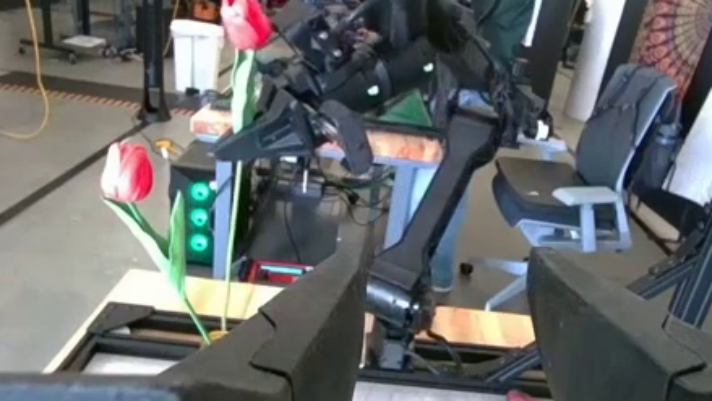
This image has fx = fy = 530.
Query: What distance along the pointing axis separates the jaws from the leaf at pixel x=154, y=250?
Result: 29.4 cm.
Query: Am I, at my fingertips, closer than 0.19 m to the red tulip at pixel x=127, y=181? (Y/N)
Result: N.
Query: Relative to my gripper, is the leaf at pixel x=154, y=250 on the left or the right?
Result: Left.
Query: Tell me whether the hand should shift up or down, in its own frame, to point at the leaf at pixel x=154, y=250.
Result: Down.
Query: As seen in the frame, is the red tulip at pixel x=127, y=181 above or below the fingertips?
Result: Above.
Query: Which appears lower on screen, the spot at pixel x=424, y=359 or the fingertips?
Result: The spot at pixel x=424, y=359.
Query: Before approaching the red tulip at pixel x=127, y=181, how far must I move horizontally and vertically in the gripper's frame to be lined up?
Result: 22.6 cm to the left, 8.1 cm down.
